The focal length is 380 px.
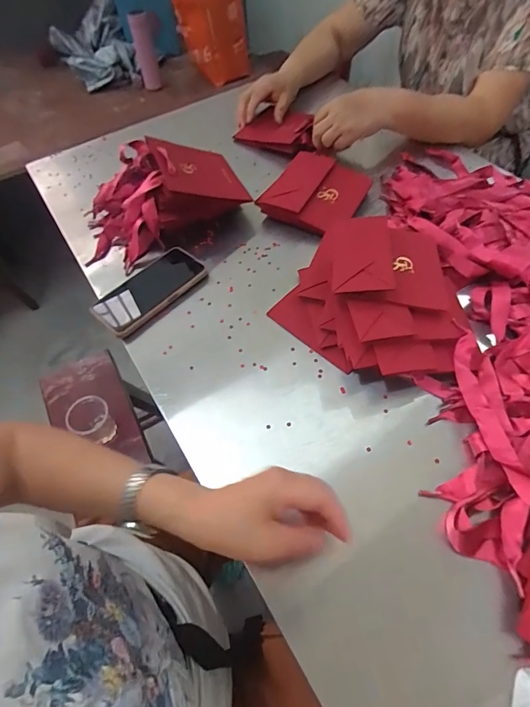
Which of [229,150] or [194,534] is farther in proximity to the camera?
[229,150]

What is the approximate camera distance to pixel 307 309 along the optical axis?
1.676ft

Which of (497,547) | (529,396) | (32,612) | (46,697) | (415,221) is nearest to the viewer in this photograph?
(46,697)

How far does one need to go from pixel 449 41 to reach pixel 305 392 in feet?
2.853

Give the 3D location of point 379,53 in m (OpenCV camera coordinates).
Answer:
(0.283, -0.739, 0.930)

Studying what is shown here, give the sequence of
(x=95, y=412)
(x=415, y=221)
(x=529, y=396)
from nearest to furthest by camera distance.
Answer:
1. (x=529, y=396)
2. (x=415, y=221)
3. (x=95, y=412)

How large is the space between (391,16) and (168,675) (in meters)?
1.229

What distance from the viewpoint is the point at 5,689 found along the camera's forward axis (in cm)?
19.1

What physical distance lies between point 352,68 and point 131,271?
0.803 metres

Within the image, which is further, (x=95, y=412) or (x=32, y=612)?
(x=95, y=412)

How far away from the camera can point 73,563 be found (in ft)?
0.926

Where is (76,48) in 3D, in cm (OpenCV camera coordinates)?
(-69.6, -112.4, 139.1)

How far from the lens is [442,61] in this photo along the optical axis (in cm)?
83.9

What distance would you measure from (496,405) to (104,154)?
824 millimetres

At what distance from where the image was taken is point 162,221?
0.564m

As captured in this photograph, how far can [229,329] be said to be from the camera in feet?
1.685

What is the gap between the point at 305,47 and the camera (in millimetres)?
872

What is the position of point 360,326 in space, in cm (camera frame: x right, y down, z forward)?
(10.9, -3.1, 43.0)

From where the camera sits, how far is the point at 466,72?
2.559 ft

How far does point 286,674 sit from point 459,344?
1.461ft

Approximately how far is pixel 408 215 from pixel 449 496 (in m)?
0.426

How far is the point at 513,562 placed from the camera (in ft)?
1.136
